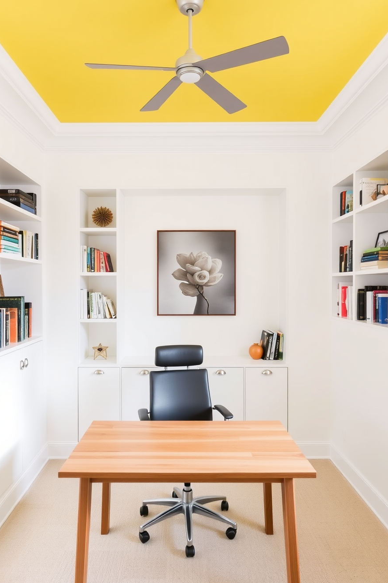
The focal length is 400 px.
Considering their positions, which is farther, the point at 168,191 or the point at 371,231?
the point at 168,191

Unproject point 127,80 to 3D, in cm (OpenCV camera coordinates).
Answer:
(-44, -138, 261)

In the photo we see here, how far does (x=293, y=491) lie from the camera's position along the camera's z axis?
5.88 ft

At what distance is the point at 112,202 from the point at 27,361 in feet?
5.53

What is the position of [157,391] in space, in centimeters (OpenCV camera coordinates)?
(-26, 70, 277)

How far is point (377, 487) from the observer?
267 centimetres

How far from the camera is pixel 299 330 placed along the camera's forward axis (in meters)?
3.55

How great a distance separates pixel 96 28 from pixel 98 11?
142 mm

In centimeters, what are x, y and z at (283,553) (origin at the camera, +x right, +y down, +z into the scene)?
(51, 151, 227)

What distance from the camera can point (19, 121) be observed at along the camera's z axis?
2870 millimetres

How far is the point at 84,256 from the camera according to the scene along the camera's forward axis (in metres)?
3.55

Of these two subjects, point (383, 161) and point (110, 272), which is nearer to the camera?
point (383, 161)

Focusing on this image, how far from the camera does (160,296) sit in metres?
3.85

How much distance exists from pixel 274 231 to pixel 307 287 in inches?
27.1

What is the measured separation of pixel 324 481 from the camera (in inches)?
123

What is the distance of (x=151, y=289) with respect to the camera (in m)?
3.88

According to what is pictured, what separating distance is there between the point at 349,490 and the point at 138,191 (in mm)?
3001

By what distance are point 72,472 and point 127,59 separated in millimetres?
2302

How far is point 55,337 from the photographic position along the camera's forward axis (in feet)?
11.5

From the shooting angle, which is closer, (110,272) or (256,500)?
(256,500)

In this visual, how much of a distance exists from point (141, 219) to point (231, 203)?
89cm
